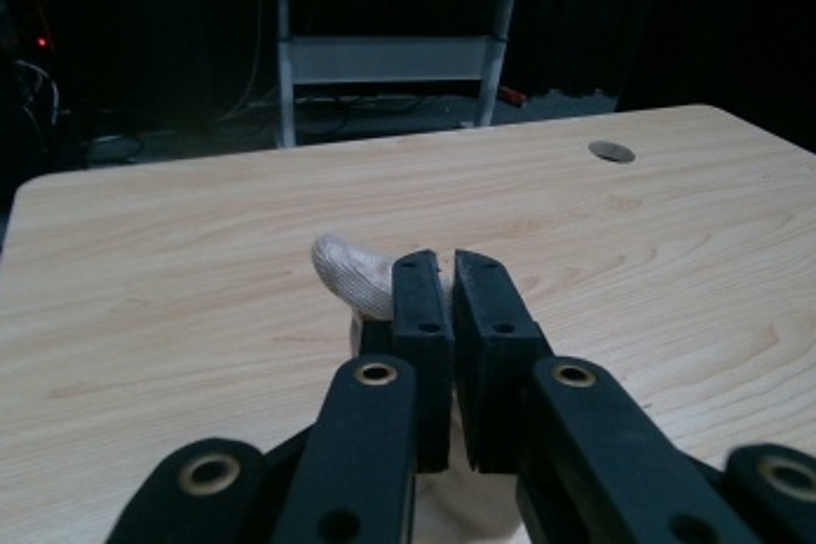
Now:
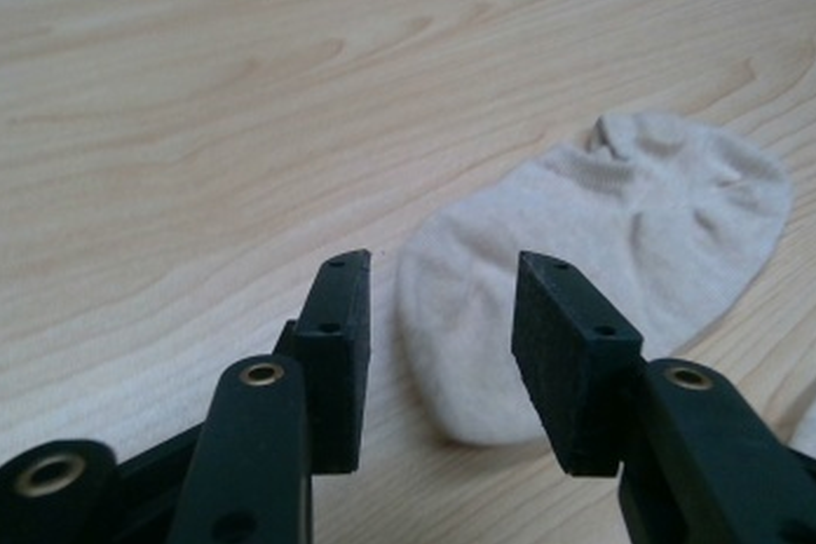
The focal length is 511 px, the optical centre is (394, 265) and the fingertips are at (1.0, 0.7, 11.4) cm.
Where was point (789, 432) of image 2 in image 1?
out of view
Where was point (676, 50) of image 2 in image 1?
[716, 314]
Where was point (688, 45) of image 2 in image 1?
[725, 310]
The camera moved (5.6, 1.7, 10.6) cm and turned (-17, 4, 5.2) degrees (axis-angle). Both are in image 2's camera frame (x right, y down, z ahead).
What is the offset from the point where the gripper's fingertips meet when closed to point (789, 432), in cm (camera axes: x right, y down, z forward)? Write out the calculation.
In image 1: out of view, so can't triangulate
Depth by eye ~ 14.9 cm
Right of the camera ~ 11.7 cm
Down from the camera ~ 4.9 cm
Offset = (right, down, depth) - fingertips = (11.7, 4.9, 14.9) - (1.0, 0.7, 11.4) = (10.7, 4.2, 3.5) cm
Would closing now pinch that exact spot? no
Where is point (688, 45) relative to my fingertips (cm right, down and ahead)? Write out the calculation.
In image 1: (725, 310)
Lens distortion: small
With the camera's turn undone = (725, 310) rotated by (17, -4, -5.2) degrees = (680, 130)
Shift in y = 130 - 45 = 85 px
Pixels from centre = 130 - 265 = -135 px
Depth = (focal length * move down - pixels from centre * move ahead) / shift = (511 * 1.7 - (-135) * 10.6) / 85 = (868.7 - (-1431)) / 85 = 2299.7 / 85 = 27.1 cm
Right of the camera ~ 15.8 cm
Down from the camera ~ -11.8 cm
Offset = (right, down, depth) - fingertips = (15.8, -11.8, 27.1) - (1.0, 0.7, 11.4) = (14.8, -12.5, 15.7) cm
Would closing now pinch that exact spot? no
